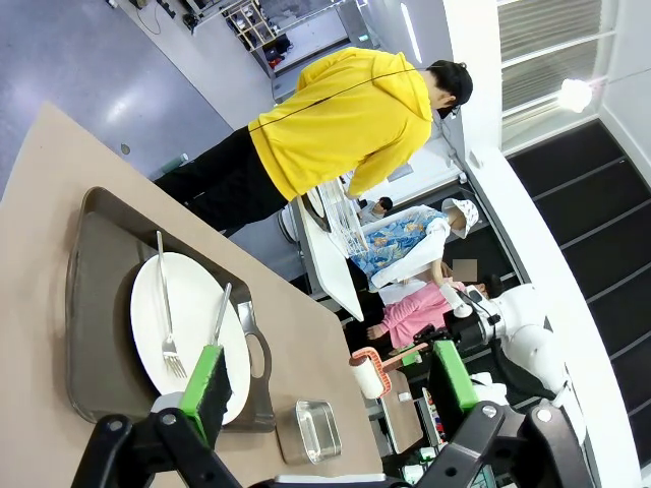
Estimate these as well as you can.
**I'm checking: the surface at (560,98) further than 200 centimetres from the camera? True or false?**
true

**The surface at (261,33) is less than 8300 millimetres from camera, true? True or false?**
true

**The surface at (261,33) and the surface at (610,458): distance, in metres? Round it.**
6.47 metres

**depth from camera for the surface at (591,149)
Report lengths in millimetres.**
3410 millimetres

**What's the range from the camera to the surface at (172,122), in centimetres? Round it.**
240 centimetres

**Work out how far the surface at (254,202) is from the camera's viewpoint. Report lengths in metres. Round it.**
1.35 metres

